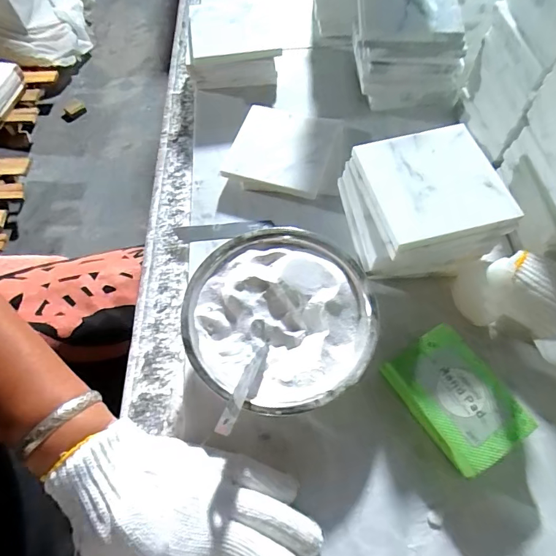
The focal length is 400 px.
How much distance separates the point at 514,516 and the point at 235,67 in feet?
1.550

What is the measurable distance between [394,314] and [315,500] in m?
0.166

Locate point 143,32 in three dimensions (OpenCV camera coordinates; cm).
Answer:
(-44.9, -81.8, 131.1)

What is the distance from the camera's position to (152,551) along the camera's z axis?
241 millimetres

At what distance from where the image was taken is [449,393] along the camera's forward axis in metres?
0.296

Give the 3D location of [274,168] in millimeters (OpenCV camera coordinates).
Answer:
(-4, -110, 400)

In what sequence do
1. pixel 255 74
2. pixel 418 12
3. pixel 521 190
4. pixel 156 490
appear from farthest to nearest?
pixel 255 74 → pixel 418 12 → pixel 521 190 → pixel 156 490

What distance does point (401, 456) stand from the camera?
0.306 metres

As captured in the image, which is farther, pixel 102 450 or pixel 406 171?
pixel 406 171

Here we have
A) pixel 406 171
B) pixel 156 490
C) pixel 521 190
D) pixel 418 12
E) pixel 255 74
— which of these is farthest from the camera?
pixel 255 74

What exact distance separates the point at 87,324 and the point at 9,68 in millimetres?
1079

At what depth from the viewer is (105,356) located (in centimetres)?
45.3

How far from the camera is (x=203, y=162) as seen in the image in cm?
43.0

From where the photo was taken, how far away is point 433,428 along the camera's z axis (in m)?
0.295

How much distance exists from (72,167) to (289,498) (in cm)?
129.3

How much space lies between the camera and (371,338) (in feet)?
1.007

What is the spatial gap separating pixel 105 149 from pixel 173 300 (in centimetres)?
113.1

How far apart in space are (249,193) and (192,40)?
23.1 centimetres

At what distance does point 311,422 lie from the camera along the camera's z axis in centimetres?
31.7

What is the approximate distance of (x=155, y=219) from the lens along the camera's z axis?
42.1 cm

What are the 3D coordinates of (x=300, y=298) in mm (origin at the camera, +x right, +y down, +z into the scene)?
(18, 17, 331)

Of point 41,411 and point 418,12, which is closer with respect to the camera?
point 41,411

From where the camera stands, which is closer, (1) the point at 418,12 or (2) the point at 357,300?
(2) the point at 357,300
